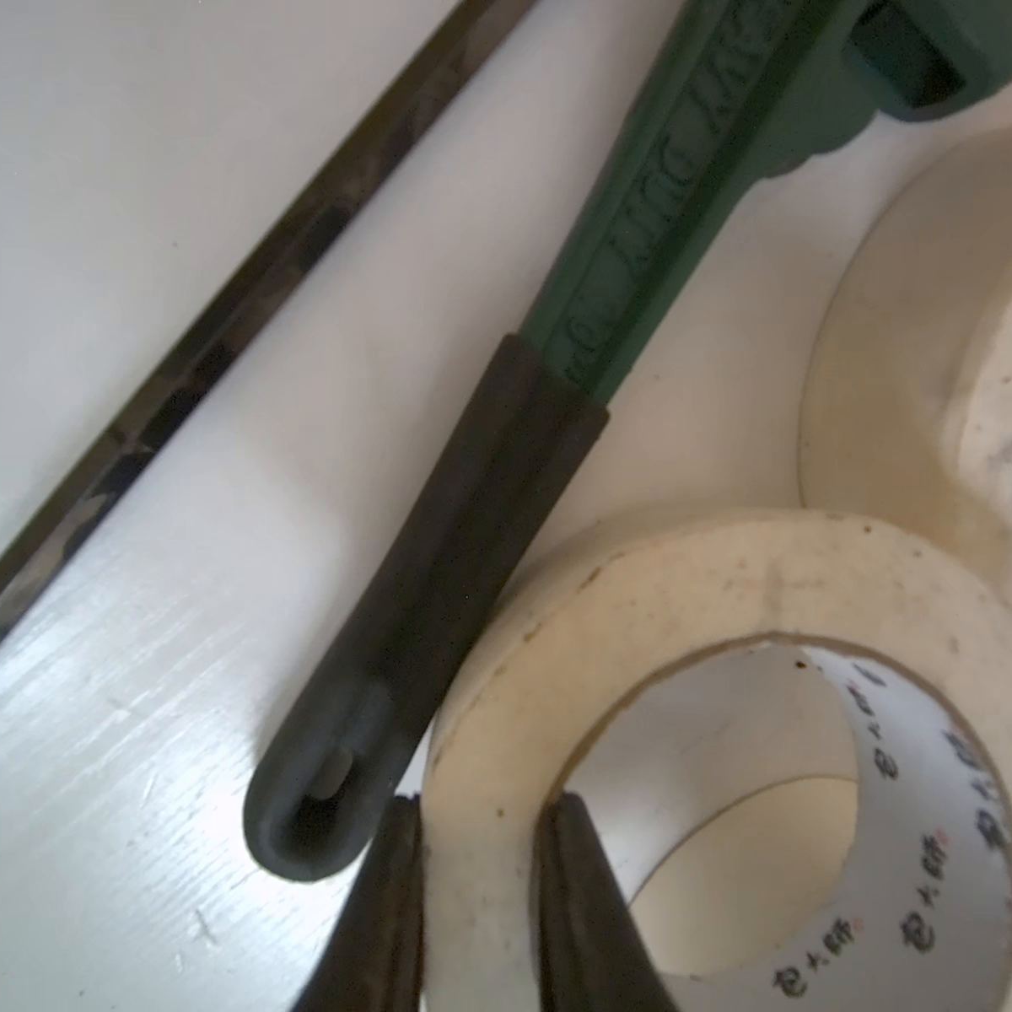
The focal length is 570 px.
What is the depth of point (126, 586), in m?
0.10
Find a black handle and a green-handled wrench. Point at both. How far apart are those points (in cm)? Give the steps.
Black handle: pixel (529, 427), depth ≈ 10.3 cm
Green-handled wrench: pixel (771, 78), depth ≈ 9.4 cm
Gap in the image plane ≈ 6.6 cm
Depth gap = 10.3 - 9.4 = 0.9 cm
Total distance = √(gap in the image plane² + depth gap²) = √(6.6² + 0.9²) = 6.7 cm
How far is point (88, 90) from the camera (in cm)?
8.2
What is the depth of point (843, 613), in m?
0.08
